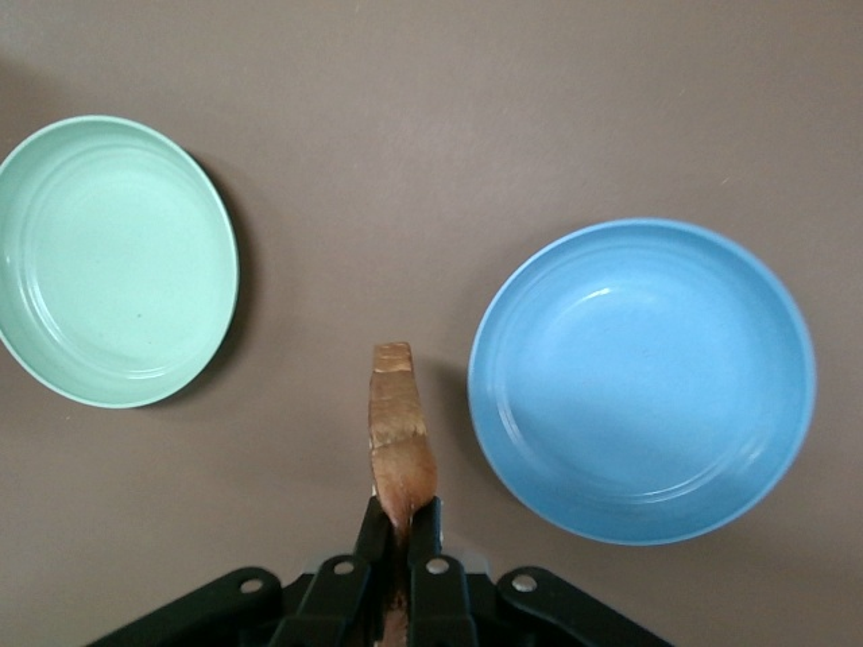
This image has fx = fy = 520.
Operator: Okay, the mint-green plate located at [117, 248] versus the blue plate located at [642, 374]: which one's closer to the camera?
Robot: The blue plate.
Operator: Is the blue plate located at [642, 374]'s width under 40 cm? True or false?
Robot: True.
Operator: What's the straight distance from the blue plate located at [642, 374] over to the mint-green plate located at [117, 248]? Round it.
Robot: 37 cm.
